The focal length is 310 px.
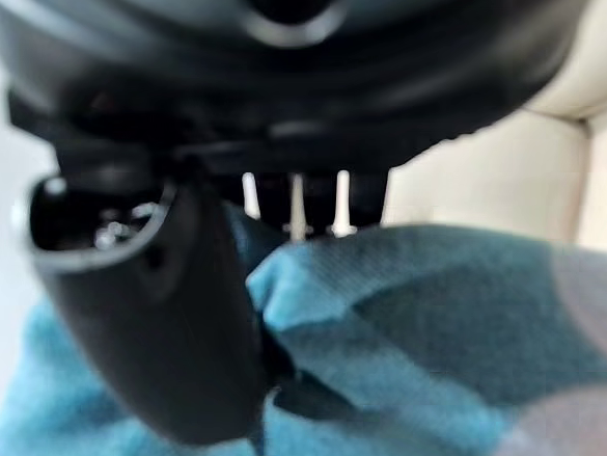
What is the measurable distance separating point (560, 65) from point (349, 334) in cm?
8.4

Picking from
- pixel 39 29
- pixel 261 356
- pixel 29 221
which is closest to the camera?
pixel 39 29

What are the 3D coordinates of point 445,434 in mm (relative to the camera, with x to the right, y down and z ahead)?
(42, 61, 91)

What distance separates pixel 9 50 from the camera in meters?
0.051

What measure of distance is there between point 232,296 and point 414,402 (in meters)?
0.065

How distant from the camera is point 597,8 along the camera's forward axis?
1.161 ft

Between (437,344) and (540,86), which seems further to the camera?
(437,344)

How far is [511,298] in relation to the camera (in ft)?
0.346

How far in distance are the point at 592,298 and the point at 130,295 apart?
141 mm

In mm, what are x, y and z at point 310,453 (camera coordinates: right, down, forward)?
(2, 66, 91)

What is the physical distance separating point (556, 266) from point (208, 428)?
0.417ft

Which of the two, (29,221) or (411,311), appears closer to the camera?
(29,221)

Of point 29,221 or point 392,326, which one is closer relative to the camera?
point 29,221

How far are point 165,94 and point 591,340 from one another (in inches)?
5.43

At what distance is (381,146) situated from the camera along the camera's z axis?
2.76 inches

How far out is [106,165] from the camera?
66 mm

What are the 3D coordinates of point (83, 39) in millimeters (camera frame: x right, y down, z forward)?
(-33, -28, 48)

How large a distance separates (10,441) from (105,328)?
0.271 feet

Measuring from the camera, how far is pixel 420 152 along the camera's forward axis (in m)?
0.074

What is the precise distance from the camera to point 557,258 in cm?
11.0

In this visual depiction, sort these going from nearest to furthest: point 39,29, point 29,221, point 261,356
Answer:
point 39,29 < point 29,221 < point 261,356

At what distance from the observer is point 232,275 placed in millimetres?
77

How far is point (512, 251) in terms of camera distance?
110 millimetres
